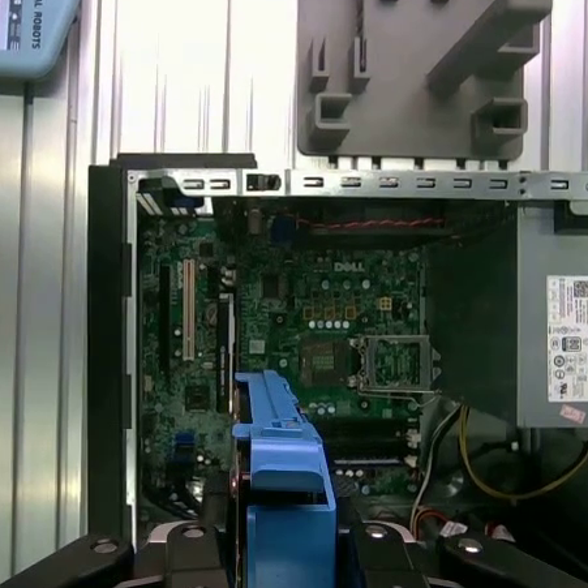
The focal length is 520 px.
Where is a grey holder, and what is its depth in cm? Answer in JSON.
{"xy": [423, 81], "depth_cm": 47.0}
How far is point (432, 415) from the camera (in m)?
0.47
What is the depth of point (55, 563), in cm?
10.0
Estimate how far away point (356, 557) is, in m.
0.11
